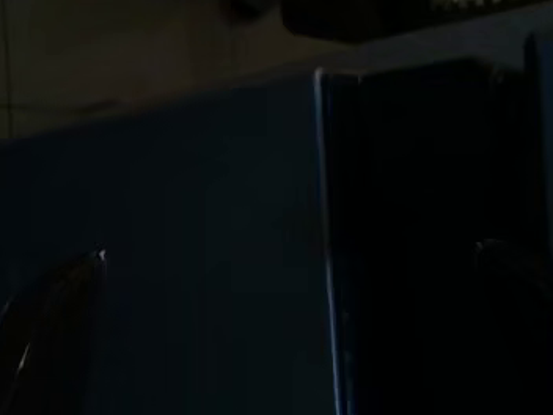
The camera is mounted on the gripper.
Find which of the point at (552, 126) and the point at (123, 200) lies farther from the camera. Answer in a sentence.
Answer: Of the two, the point at (552, 126) and the point at (123, 200), the farther is the point at (123, 200).
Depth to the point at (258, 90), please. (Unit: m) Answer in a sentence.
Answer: Along the camera's viewing axis, the point at (258, 90) is 0.162m out.
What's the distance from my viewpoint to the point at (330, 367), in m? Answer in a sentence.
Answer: The picture puts the point at (330, 367) at a depth of 0.155m.
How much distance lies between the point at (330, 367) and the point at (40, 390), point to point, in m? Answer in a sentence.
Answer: The direct distance between the point at (330, 367) and the point at (40, 390) works out to 0.087m.
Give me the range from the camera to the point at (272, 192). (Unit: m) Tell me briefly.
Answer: The depth of the point at (272, 192) is 0.161m.
